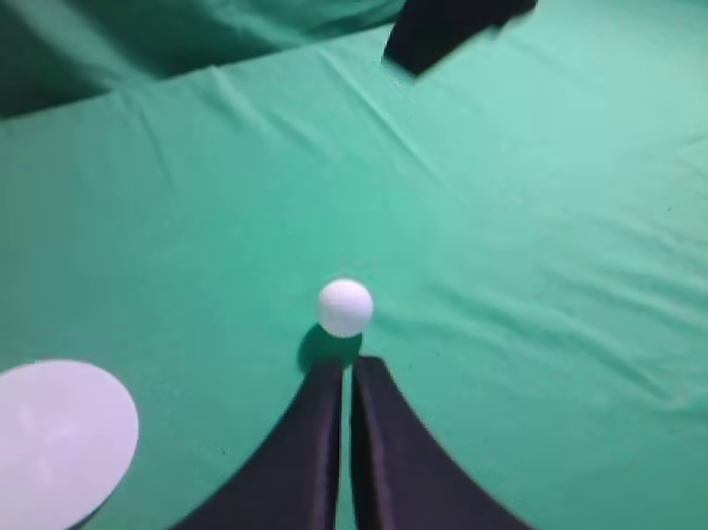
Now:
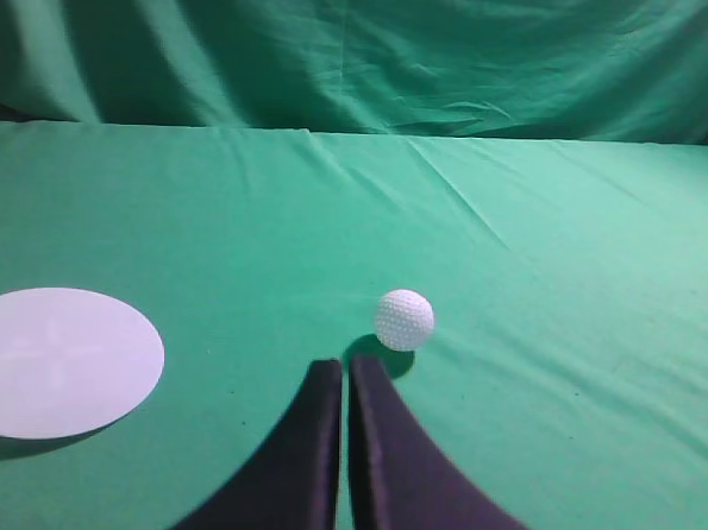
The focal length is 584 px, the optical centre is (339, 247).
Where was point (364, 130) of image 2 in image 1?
[274, 47]
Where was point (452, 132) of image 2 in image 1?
[367, 21]
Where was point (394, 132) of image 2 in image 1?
[306, 41]
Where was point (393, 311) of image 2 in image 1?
[333, 312]
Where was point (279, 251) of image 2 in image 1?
[216, 248]
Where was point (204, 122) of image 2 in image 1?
[103, 89]
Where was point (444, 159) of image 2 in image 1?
[360, 68]
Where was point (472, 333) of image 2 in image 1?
[412, 294]
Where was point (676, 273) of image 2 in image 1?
[596, 161]
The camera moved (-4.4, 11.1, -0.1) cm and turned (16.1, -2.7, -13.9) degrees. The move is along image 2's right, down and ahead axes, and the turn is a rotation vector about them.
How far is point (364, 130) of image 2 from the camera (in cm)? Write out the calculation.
Same point in image 1: (274, 47)
Lens distortion: small
Without the rotation = (274, 47) rotated by (-16.1, 2.7, 13.9) degrees = (332, 211)
Parallax in y = 211 − 130 = 81 px
Pixels from centre = 211 − 247 = -36 px
Depth = (focal length × move down − pixels from centre × move ahead) / parallax = (584 × 11.1 − (-36) × (-0.1)) / 81 = (6482.4 − 3.6) / 81 = 6478.8 / 81 = 80.0 cm
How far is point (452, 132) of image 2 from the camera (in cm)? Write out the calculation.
Same point in image 1: (367, 21)
Lens distortion: small
Without the rotation = (367, 21) rotated by (-16.1, 2.7, 13.9) degrees = (423, 209)
Parallax in y = 209 − 132 = 77 px
Pixels from centre = 209 − 247 = -38 px
Depth = (focal length × move down − pixels from centre × move ahead) / parallax = (584 × 11.1 − (-38) × (-0.1)) / 77 = (6482.4 − 3.8) / 77 = 6478.6 / 77 = 84.1 cm
